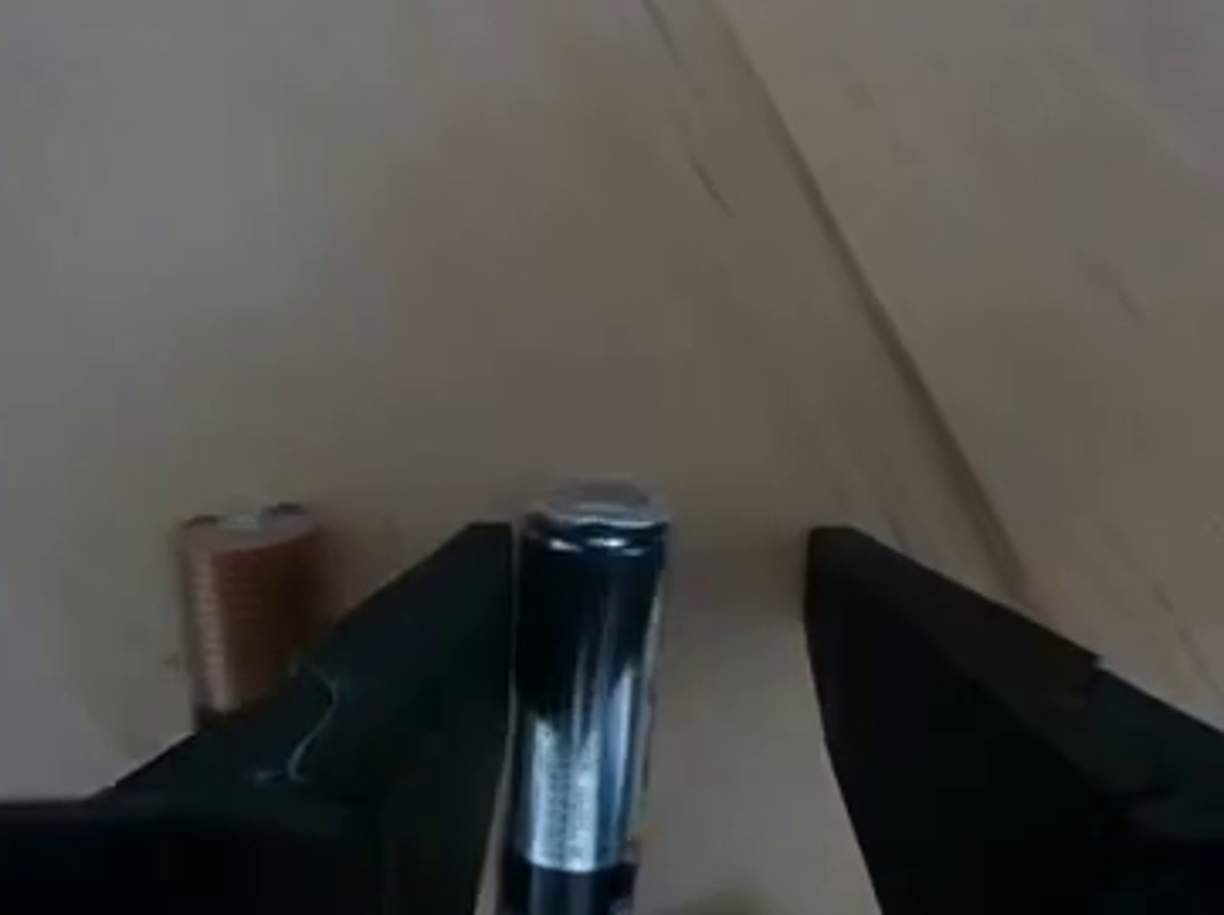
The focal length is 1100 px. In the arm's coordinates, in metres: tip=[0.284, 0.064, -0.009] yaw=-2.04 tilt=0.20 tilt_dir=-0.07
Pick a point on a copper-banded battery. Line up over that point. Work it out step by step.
Copper-banded battery: pixel (245, 601)
Spot straight below the gripper: (667, 557)
Error right in the picture ≈ -0.040 m
Error up in the picture ≈ -0.002 m
Picture right, in the arm's axes = (cos(yaw), sin(yaw)) = (cos(-2.04), sin(-2.04)) = (-0.452, -0.892)
Picture up, in the arm's axes = (-sin(yaw), cos(yaw)) = (0.892, -0.452)
Move = error right × picture right + error up × picture up = -0.040 × (-0.452, -0.892) + (-0.002) × (0.892, -0.452) = (0.016, 0.037) m
Target = tip + move = (0.284, 0.064) + (0.016, 0.037) = (0.300, 0.101) m
Distance to move = √(0.016² + 0.037²) = 0.040 m
Lined up before moving (within 0.02 m)? 0.040 ≥ 0.02, so no
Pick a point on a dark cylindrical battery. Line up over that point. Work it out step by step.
Dark cylindrical battery: pixel (584, 689)
Spot straight below the gripper: (667, 557)
Error right in the picture ≈ -0.007 m
Error up in the picture ≈ -0.007 m
Picture right, in the arm's axes = (cos(yaw), sin(yaw)) = (cos(-2.04), sin(-2.04)) = (-0.452, -0.892)
Picture up, in the arm's axes = (-sin(yaw), cos(yaw)) = (0.892, -0.452)
Move = error right × picture right + error up × picture up = -0.007 × (-0.452, -0.892) + (-0.007) × (0.892, -0.452) = (-0.003, 0.009) m
Target = tip + move = (0.284, 0.064) + (-0.003, 0.009) = (0.281, 0.073) m
Distance to move = √((-0.003)² + 0.009²) = 0.009 m
Lined up before moving (within 0.02 m)? 0.009 < 0.02, so yes
